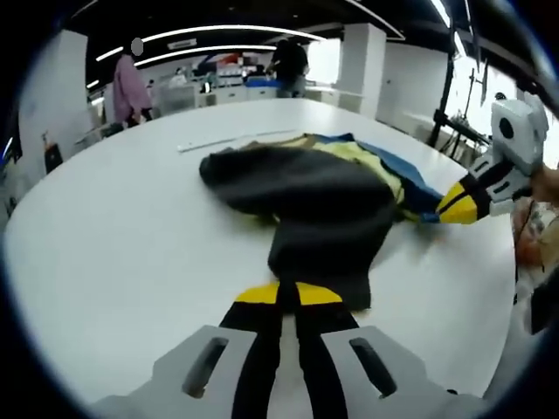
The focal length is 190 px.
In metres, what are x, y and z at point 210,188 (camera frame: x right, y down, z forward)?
(-0.098, -0.023, 0.222)

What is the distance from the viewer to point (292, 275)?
0.392 feet

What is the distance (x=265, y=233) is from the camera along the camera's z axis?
6.74 inches

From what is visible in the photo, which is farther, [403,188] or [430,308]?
[403,188]

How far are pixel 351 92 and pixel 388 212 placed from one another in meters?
4.477

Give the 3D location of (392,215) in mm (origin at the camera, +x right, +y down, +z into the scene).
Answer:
(89, 8, 139)

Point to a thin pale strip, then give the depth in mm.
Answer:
[223,139], 375 mm

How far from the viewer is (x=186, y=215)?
0.611ft

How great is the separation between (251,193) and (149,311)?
5.36 inches

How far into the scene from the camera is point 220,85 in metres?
4.042

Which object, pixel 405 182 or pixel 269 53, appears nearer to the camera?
pixel 405 182

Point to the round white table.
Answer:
(105,261)

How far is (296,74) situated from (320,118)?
1.957 metres

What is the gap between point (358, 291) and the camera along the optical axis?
0.116m

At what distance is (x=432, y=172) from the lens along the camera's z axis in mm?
319

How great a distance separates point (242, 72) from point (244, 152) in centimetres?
560.2

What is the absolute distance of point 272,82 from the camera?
6.815ft

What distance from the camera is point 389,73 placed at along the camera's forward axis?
3.225m

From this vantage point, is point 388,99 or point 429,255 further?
point 388,99
